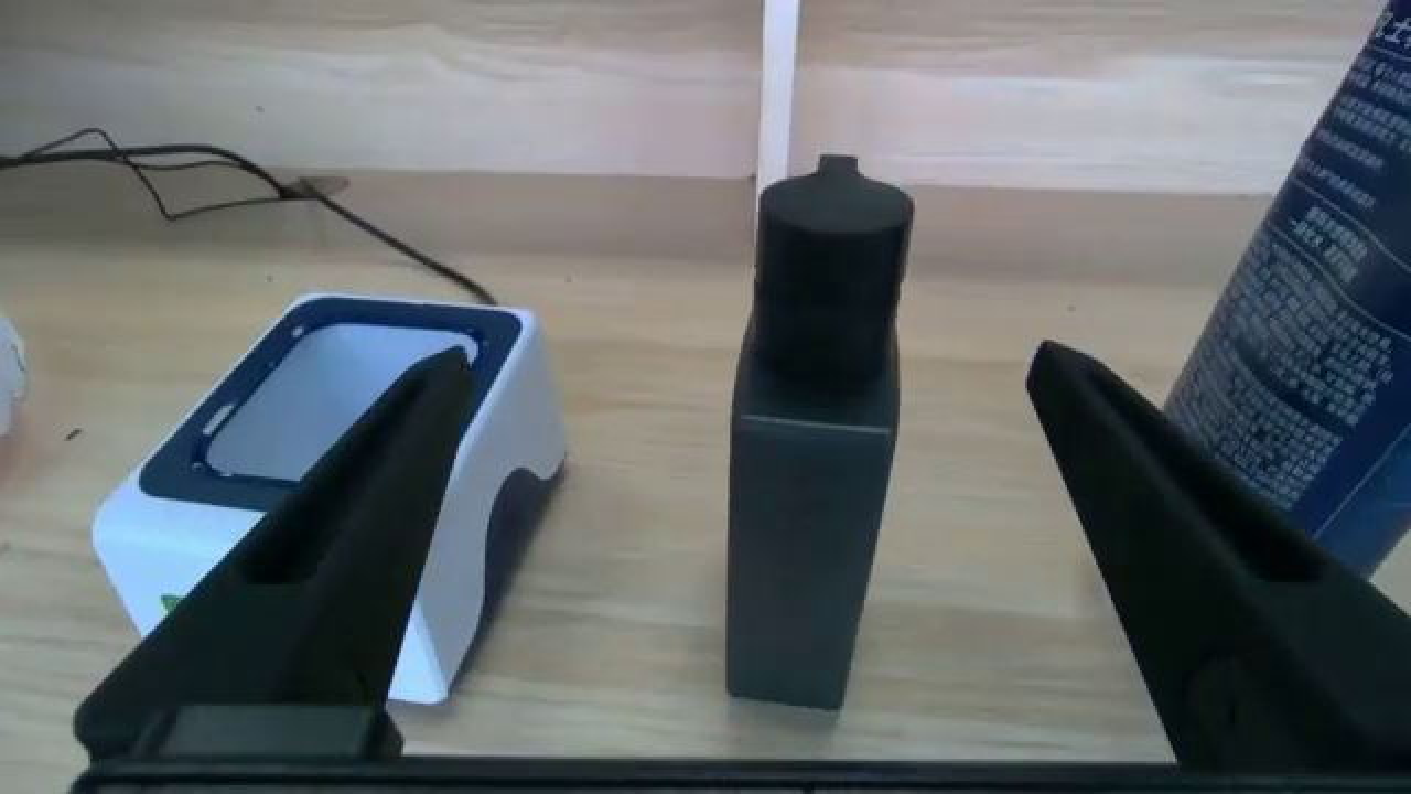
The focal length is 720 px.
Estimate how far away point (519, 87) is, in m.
0.51
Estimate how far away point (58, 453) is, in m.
0.30
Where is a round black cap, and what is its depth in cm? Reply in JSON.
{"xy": [832, 270], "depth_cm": 13.1}
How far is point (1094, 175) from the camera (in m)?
0.50
